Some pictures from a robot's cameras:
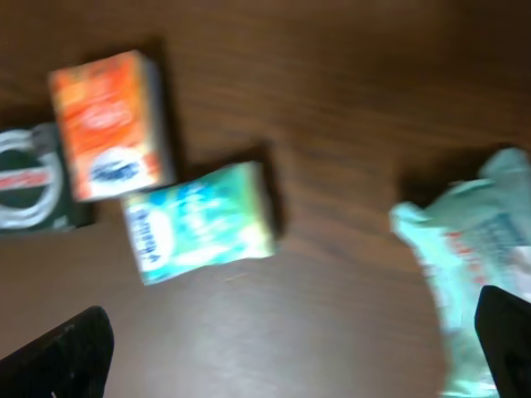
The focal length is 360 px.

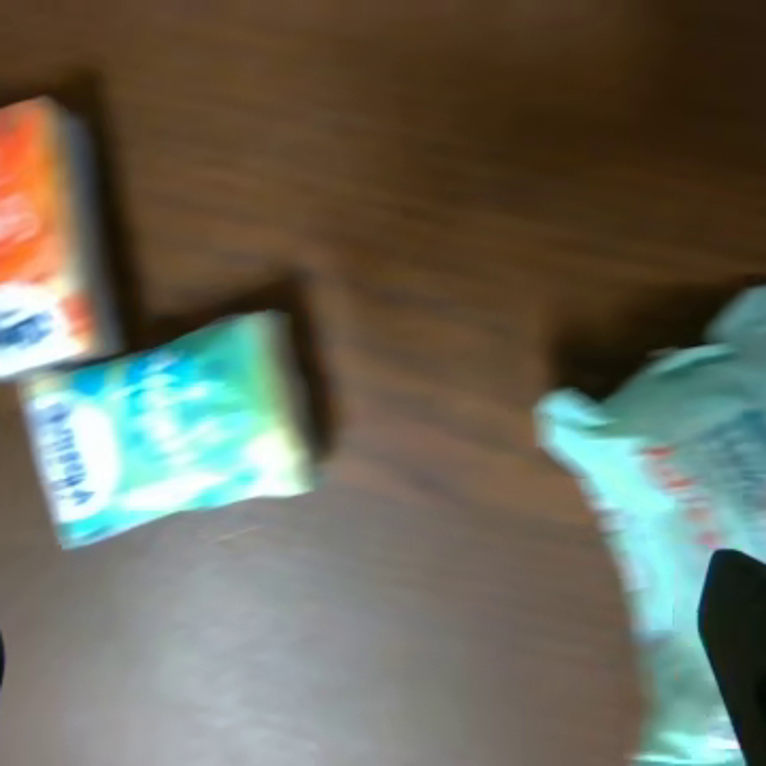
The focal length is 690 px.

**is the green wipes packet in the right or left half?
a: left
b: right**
b

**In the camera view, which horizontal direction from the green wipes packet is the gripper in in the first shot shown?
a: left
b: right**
a

